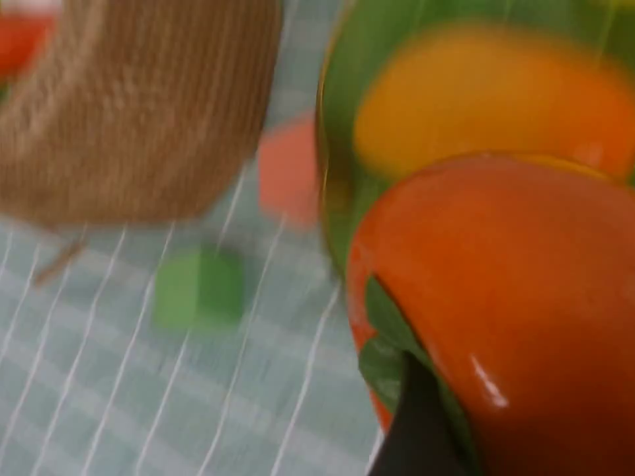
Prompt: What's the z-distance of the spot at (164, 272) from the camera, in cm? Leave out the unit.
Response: 36.4

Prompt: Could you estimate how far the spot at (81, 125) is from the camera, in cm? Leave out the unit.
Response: 31.3

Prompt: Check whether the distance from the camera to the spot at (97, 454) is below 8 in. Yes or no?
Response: no

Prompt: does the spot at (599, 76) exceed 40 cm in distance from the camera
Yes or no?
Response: no

